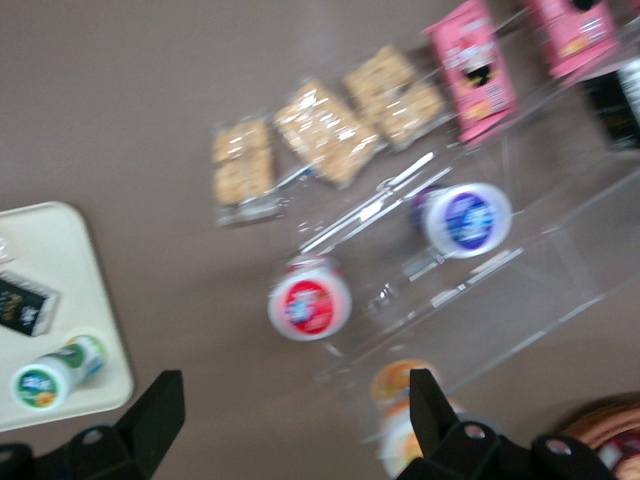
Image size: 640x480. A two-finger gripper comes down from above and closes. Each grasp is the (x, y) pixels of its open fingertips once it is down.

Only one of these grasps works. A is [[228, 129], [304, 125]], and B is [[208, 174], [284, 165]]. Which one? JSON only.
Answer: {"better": "B", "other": "finger_hits_object"}

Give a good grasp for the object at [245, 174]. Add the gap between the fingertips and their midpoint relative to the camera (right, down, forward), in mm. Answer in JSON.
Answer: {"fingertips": [[209, 172], [282, 164]], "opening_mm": 82, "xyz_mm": [-87, -80, 428]}

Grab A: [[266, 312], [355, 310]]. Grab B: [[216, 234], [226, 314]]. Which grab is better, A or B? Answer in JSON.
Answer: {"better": "A", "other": "misses"}

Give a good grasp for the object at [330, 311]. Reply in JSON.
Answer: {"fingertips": [[261, 290], [359, 300]]}

